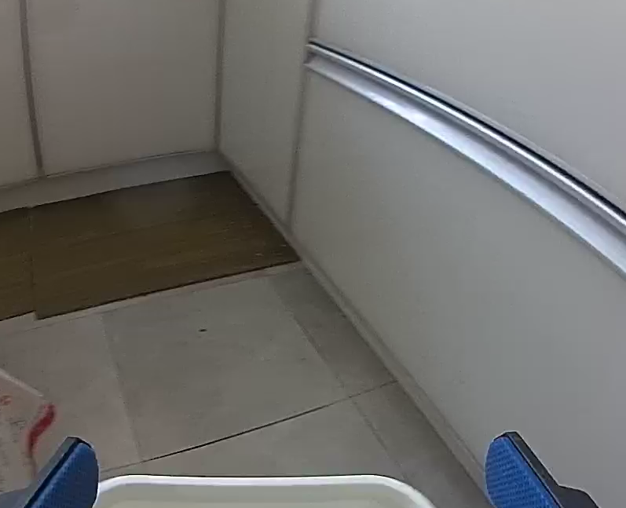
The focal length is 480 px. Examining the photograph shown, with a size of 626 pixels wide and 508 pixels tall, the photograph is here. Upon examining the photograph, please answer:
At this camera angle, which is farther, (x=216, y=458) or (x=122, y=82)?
(x=122, y=82)

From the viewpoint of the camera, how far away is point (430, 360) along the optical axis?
0.537 meters

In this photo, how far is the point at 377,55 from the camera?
0.519 metres

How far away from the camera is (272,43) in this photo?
74.6 cm

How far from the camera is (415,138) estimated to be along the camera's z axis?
1.613 feet

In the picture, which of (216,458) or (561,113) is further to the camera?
(216,458)

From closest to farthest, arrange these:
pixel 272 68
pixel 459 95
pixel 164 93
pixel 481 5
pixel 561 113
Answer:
pixel 561 113, pixel 481 5, pixel 459 95, pixel 272 68, pixel 164 93

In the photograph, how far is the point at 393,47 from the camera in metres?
0.490

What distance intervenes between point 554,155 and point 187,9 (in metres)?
0.808

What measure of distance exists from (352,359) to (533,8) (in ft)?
1.784

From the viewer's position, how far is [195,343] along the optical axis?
0.705 meters

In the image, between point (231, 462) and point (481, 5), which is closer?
point (481, 5)

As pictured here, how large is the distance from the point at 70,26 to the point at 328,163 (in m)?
0.591

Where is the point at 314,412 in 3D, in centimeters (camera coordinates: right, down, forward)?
(0.3, 21.2, 62.7)

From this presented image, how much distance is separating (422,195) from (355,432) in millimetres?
321

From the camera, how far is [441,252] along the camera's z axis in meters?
0.490

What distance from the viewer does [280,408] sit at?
0.626 metres

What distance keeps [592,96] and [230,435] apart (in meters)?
0.545

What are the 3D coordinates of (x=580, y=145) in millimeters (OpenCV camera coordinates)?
(201, -87, 321)

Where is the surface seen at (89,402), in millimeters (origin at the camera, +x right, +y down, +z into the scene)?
(-304, 197, 587)

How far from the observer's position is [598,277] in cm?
32.3

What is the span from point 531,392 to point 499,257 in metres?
0.128

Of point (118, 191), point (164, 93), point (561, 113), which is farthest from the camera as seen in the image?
point (118, 191)
